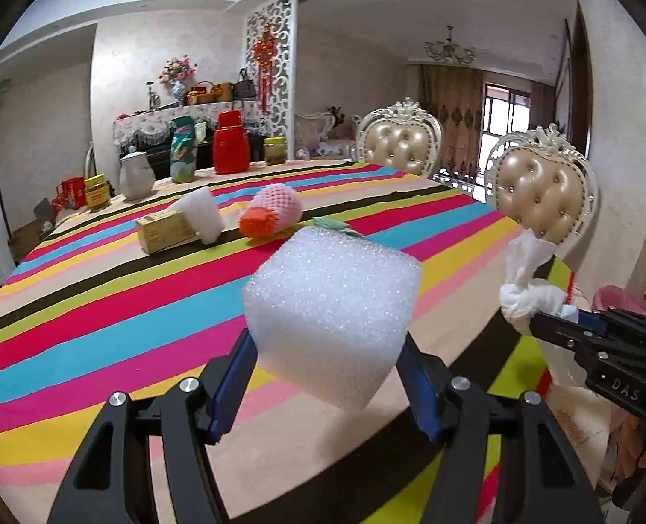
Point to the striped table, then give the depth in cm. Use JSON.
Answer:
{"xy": [112, 293], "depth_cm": 26.8}

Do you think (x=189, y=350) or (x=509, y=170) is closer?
(x=189, y=350)

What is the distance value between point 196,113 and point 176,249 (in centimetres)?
243.0

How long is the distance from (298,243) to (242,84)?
3.036 m

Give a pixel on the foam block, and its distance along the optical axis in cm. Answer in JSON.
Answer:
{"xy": [332, 312], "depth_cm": 9.1}

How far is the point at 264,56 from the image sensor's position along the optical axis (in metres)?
2.108

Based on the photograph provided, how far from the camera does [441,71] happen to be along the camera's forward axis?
404.1 centimetres

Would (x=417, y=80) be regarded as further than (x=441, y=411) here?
Yes

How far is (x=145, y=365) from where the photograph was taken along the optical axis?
185 mm

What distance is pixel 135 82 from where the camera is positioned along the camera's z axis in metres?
1.639

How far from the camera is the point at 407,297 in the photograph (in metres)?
0.093

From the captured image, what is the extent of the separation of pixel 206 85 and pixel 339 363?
3119mm

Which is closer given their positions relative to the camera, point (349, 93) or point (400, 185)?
point (400, 185)

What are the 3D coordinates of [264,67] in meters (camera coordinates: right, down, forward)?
(-0.625, -2.063, 2.184)

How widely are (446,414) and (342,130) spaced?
170.24 inches

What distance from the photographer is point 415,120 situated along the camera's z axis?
48.38 inches

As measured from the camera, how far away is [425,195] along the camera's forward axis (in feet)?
2.228

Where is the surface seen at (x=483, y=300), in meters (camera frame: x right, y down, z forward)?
(0.195, 0.046, 0.276)

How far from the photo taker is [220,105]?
220.1 cm
